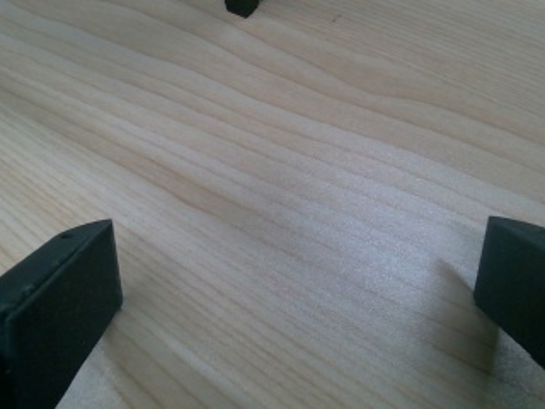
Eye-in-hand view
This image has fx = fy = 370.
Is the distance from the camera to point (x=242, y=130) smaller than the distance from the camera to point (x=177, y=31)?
yes
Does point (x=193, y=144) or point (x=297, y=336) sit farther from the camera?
point (x=193, y=144)
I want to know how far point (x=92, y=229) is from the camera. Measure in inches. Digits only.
2.9
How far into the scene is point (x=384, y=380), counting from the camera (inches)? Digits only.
3.5
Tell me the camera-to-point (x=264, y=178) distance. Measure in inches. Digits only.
4.4
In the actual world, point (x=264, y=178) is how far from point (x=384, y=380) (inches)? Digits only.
2.5
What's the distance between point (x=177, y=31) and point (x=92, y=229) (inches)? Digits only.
3.9
